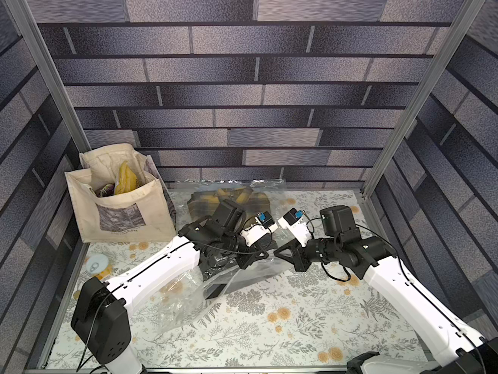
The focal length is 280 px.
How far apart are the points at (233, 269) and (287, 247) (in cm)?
16.5
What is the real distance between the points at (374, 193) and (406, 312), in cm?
89.5
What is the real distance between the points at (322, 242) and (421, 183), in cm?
55.4
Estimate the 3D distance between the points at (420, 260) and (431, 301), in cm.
57.8
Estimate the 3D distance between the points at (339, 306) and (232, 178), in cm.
66.1
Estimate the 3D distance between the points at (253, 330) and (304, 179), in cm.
70.0
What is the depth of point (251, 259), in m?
0.677
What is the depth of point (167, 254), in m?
0.525
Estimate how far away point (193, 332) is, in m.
0.849
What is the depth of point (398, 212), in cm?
105.9
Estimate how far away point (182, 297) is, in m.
0.934
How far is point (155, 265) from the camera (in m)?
0.509
